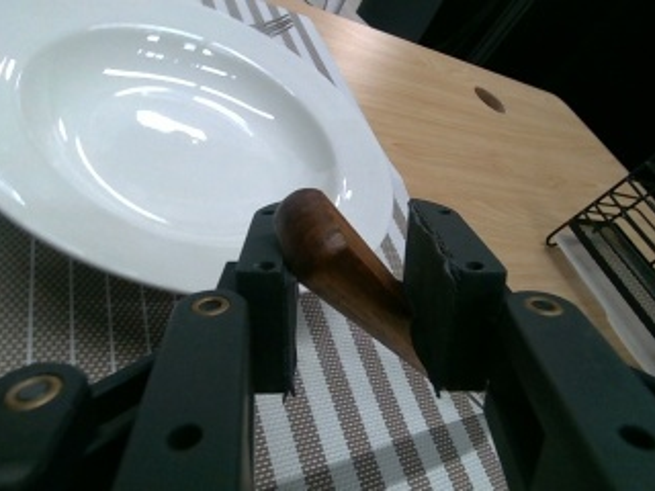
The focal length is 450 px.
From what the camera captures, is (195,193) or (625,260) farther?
(625,260)

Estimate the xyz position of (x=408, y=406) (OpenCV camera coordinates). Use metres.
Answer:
(0.037, 0.074, 0.206)

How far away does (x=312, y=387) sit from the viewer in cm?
18.9

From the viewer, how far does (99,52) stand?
22.9 cm

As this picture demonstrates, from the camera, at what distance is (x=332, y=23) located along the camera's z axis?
451 mm

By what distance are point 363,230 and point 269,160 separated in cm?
7.8

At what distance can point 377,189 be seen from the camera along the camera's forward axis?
0.243 m

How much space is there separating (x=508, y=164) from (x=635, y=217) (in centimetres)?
19.8

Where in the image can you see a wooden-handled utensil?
[340, 271]

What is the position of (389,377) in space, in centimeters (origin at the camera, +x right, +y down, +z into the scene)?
(3.0, 6.3, 21.1)

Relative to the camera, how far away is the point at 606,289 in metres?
0.334

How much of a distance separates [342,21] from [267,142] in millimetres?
271

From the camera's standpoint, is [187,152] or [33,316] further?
[187,152]

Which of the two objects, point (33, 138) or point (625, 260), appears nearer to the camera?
point (33, 138)

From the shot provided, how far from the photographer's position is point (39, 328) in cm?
15.4

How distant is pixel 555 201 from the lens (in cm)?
43.7

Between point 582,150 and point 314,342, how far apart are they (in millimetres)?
540

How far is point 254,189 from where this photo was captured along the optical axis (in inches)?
9.42
